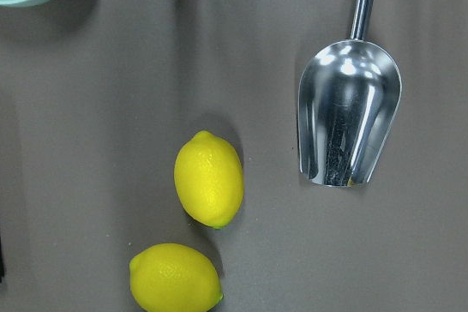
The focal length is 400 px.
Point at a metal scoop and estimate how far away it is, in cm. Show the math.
Position in the image: (350, 85)
Edge pixels: (321, 50), (400, 77)
Size in the image = sqrt((400 - 321)^2 + (77 - 50)^2) = 83 px
Physical size ≈ 7.9 cm
Distance from the camera = focal length * physical size / size in the image = 400 * 7.9 / 83 = 38.1 cm
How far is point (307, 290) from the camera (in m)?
0.42
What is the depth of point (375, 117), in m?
0.39
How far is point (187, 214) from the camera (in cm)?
41.4
